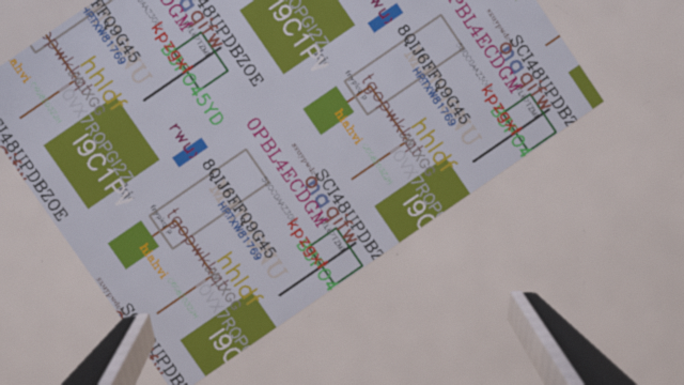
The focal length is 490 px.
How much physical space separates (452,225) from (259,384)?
14.3 centimetres

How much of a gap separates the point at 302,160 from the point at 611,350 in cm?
20.9

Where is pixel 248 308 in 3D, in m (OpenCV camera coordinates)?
(-0.053, 0.066, 0.279)

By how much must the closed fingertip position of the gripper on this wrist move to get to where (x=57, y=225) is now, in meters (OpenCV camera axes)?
(-0.159, -0.007, 0.176)

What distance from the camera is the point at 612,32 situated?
11.01 inches

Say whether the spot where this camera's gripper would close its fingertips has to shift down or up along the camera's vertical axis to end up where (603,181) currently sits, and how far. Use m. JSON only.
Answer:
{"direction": "up", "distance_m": 0.032}

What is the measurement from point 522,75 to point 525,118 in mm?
24

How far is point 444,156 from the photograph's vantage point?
0.916ft

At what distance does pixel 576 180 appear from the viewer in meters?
0.281

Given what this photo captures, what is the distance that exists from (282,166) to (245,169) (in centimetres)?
2.1

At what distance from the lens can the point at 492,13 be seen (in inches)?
10.96

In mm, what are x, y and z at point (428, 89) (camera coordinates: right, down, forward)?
(49, -59, 279)

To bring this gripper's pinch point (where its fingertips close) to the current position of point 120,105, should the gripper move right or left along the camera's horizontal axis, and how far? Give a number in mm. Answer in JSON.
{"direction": "left", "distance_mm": 123}

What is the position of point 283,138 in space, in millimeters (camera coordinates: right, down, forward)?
(-33, -31, 278)

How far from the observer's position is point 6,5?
0.903ft

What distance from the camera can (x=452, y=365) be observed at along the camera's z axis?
0.281 m

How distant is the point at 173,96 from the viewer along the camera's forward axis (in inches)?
10.90

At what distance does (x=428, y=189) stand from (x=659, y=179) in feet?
0.439

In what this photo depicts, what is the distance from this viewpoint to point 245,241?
27.9 centimetres

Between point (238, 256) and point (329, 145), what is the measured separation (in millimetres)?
81

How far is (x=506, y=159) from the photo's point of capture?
0.280 meters

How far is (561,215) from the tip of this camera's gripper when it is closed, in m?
0.221
